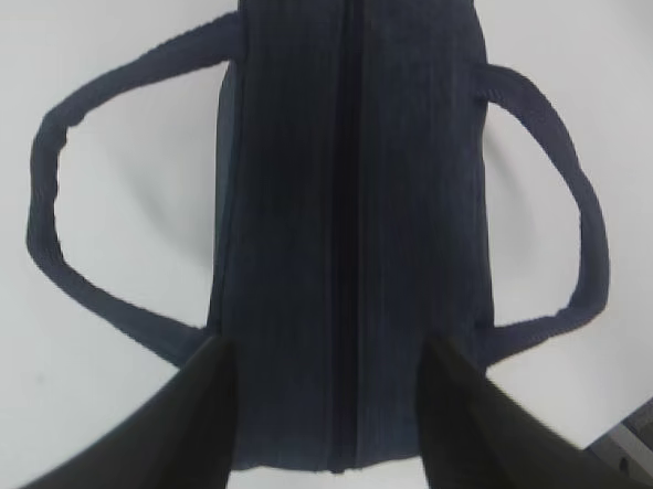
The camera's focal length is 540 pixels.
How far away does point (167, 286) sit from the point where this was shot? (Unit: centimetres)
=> Measured from the camera, point (167, 286) is 39.3 centimetres away.
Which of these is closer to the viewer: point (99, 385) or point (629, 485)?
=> Comparing point (99, 385) and point (629, 485), the smaller distance from the camera belongs to point (629, 485).
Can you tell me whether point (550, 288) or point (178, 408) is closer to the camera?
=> Looking at point (550, 288) and point (178, 408), what sits nearer the lens is point (178, 408).
